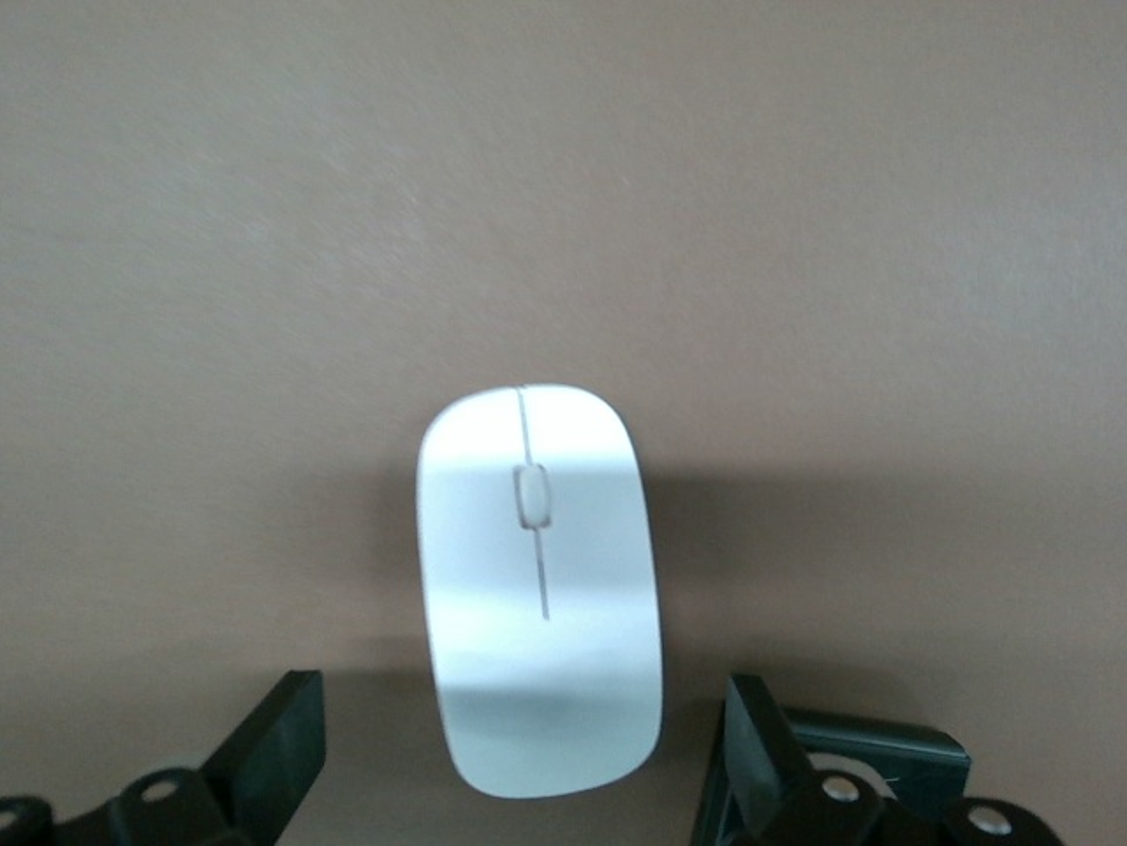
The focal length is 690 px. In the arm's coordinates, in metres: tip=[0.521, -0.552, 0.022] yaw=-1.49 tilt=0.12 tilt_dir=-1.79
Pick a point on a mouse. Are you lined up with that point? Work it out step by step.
Mouse: at (530, 497)
Spot straight below the gripper: (524, 676)
Offset right in the picture: about 0.003 m
Offset up in the picture: about 0.044 m
Picture right, in the arm's axes = (cos(yaw), sin(yaw)) = (cos(-1.49), sin(-1.49)) = (0.081, -0.997)
Picture up, in the arm's axes = (-sin(yaw), cos(yaw)) = (0.997, 0.081)
Move = offset right * picture right + offset up * picture up = 0.003 * (0.081, -0.997) + 0.044 * (0.997, 0.081) = (0.044, 0.001) m
Goal = tip + move = (0.521, -0.552) + (0.044, 0.001) = (0.565, -0.551) m
Length of the move = sqrt(0.044^2 + 0.001^2) = 0.044 m
Lined up (within 0.02 m)? 0.044 >= 0.02, so no
